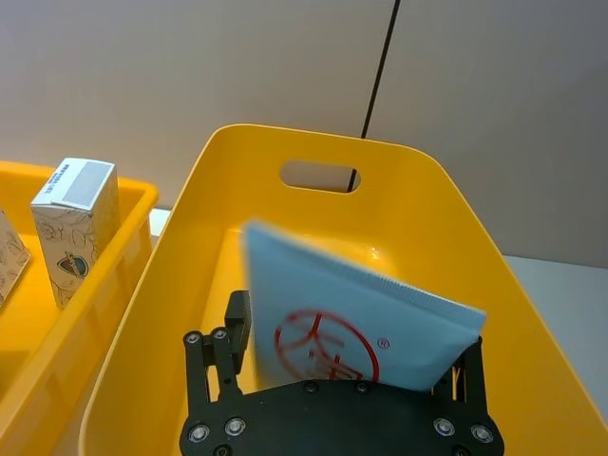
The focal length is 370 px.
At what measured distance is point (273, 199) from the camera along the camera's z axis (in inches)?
14.87

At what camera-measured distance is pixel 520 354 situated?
207mm

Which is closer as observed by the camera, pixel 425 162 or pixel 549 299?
pixel 425 162

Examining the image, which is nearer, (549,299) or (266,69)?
(266,69)

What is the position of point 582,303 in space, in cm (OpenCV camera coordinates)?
(29.9, 8.1, 39.8)

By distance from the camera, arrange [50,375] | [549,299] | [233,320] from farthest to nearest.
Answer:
[549,299], [50,375], [233,320]

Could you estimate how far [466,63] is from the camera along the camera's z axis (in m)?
0.314

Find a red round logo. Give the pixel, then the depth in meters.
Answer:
[328,347], 0.127 meters

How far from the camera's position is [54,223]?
0.771 feet

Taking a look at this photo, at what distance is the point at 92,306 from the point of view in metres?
0.229

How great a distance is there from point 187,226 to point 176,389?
0.328 feet

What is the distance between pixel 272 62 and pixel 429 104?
0.145m

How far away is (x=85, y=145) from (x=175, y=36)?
0.150m

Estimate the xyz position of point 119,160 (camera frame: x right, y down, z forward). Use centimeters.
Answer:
(-19.0, -7.0, 37.9)

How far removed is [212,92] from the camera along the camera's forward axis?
33.5 cm

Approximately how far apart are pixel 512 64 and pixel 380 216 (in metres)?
0.176

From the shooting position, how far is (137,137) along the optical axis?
364 millimetres

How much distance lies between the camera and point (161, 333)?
199mm
